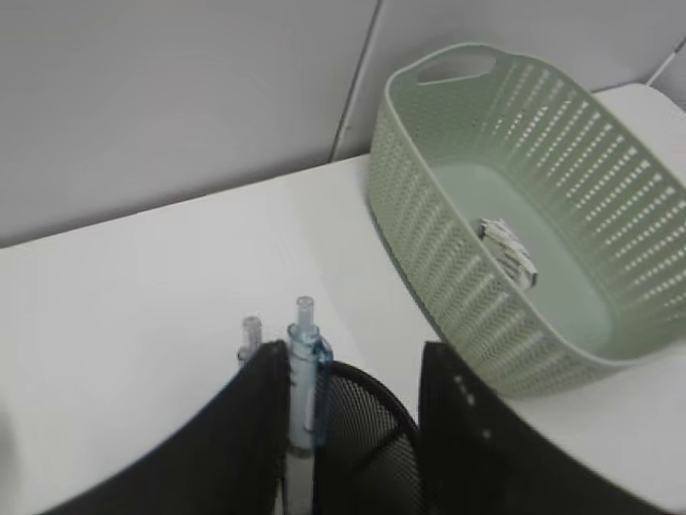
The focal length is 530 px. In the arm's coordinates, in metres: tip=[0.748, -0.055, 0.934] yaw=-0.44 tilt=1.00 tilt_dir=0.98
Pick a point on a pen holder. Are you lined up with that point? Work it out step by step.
Pen holder: pixel (364, 452)
Going straight down, the gripper lands at: (270, 498)
Gap right in the picture ≈ 0.024 m
Gap up in the picture ≈ 0.003 m
Picture right, in the arm's axes = (cos(yaw), sin(yaw)) = (cos(-0.44), sin(-0.44)) = (0.905, -0.426)
Picture up, in the arm's axes = (-sin(yaw), cos(yaw)) = (0.426, 0.905)
Move = gap right × picture right + gap up × picture up = 0.024 × (0.905, -0.426) + 0.003 × (0.426, 0.905) = (0.023, -0.008) m
Target = tip + move = (0.748, -0.055) + (0.023, -0.008) = (0.771, -0.063) m
Length of the move = √(0.023² + (-0.008)²) = 0.024 m
Lined up (within 0.02 m)? 0.024 ≥ 0.02, so no
